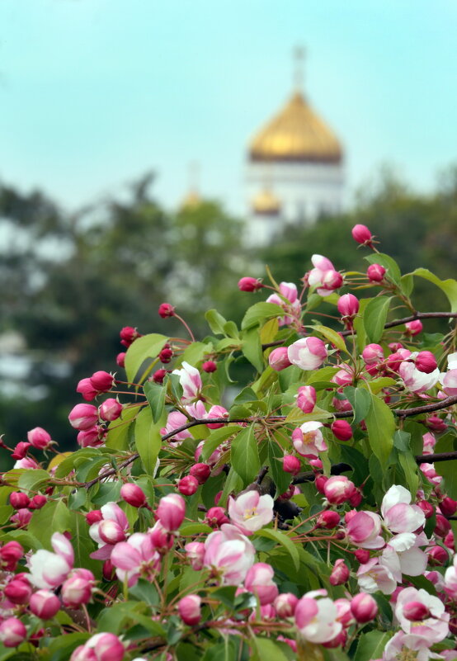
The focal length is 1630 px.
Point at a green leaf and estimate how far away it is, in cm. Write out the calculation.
Position in the image: (380, 428)
Opposite edges: (375, 395), (383, 465)
Apparent size = √((383 - 375)² + (465 - 395)²) = 70 px
Physical size ≈ 5.1 cm
Depth = focal length × physical size / apparent size = 1630 × 5.1 / 70 = 118.8 cm
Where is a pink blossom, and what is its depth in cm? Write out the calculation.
Position in the image: (228, 554)
Opposite edges: (221, 526), (237, 584)
Apparent size = √((237 - 221)² + (584 - 526)²) = 60 px
Physical size ≈ 3.9 cm
Depth = focal length × physical size / apparent size = 1630 × 3.9 / 60 = 106.0 cm
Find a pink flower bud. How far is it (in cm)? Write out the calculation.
Position in the image: (261, 583)
Opposite edges: (255, 564), (269, 602)
Apparent size = √((269 - 255)² + (602 - 564)²) = 40 px
Physical size ≈ 2.6 cm
Depth = focal length × physical size / apparent size = 1630 × 2.6 / 40 = 106.0 cm
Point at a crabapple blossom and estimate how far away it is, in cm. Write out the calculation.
Position in the image: (317, 617)
Opposite edges: (309, 592), (324, 642)
Apparent size = √((324 - 309)² + (642 - 592)²) = 52 px
Physical size ≈ 3.2 cm
Depth = focal length × physical size / apparent size = 1630 × 3.2 / 52 = 100.3 cm
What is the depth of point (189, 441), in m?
1.263
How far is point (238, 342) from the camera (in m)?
1.412
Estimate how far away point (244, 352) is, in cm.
140.4
